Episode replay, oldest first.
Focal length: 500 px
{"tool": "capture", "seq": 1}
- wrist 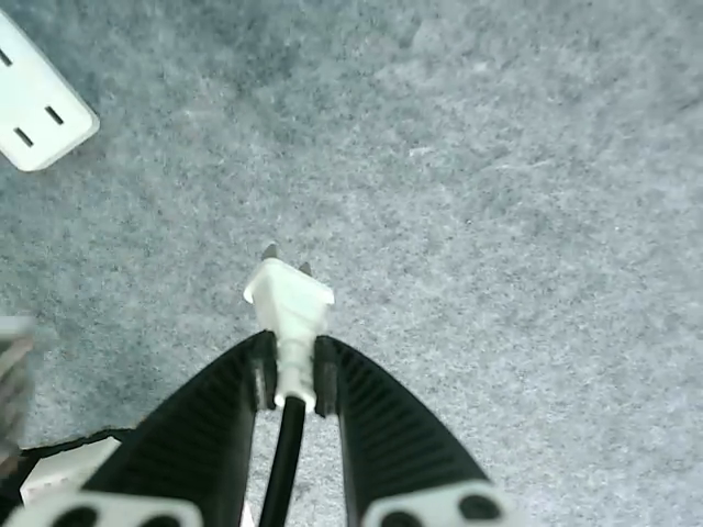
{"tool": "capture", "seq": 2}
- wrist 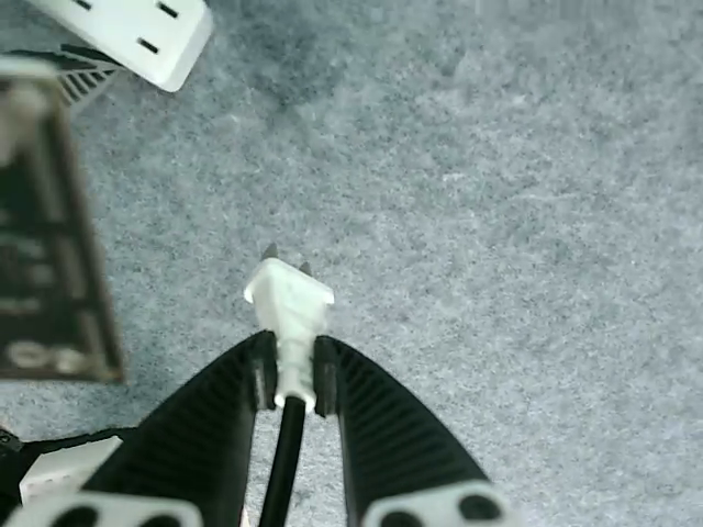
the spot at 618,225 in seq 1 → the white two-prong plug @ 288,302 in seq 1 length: 139 mm.
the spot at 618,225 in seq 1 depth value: 196 mm.
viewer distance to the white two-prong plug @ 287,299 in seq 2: 137 mm.
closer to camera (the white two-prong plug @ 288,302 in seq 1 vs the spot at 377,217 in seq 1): The white two-prong plug @ 288,302 in seq 1.
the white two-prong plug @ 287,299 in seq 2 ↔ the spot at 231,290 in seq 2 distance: 86 mm.
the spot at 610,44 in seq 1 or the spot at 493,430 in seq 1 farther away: The spot at 493,430 in seq 1.
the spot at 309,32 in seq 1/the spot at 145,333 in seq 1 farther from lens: The spot at 145,333 in seq 1.
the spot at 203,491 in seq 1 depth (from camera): 81 mm.
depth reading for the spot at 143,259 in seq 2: 211 mm.
